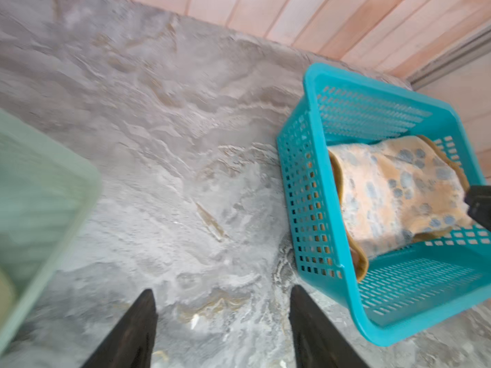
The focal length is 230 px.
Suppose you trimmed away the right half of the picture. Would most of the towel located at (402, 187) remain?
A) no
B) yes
A
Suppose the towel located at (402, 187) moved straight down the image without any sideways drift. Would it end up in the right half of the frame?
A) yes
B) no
A
